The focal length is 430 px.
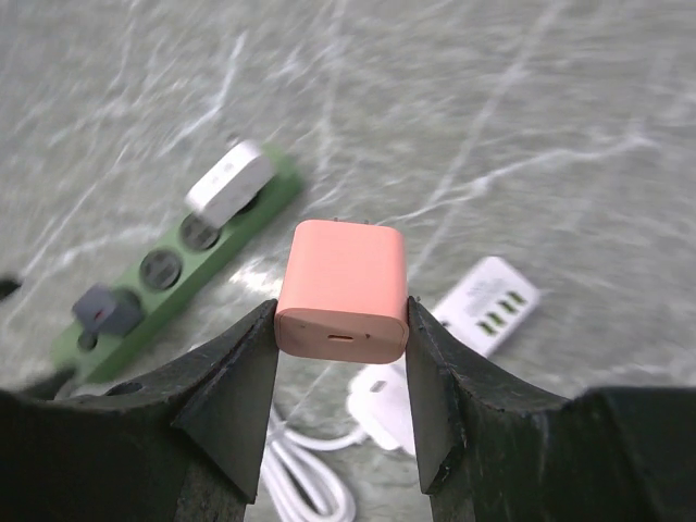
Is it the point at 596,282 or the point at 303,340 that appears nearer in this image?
the point at 303,340

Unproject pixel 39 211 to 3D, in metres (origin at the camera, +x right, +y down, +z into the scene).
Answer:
(-0.308, -0.046, 0.412)

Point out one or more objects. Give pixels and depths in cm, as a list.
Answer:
- plug [343, 287]: 13.4 cm

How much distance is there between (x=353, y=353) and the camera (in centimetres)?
14.1

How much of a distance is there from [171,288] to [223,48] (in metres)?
0.259

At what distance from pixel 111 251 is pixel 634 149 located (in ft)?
1.548

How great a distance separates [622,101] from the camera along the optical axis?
37.3 centimetres

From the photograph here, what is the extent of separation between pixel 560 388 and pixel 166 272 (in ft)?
1.050

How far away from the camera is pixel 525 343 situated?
1.081ft

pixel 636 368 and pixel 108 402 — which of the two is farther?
pixel 636 368

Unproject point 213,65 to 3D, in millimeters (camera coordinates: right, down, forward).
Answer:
(-146, -197, 434)

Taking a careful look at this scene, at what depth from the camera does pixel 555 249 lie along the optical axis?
34.6 centimetres

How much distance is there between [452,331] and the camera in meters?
0.309

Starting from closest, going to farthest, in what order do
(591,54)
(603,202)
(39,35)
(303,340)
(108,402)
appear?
(108,402)
(303,340)
(603,202)
(591,54)
(39,35)

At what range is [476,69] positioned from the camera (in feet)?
1.306

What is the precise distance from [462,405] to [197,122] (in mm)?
424

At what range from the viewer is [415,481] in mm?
313

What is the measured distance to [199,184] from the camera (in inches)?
11.69
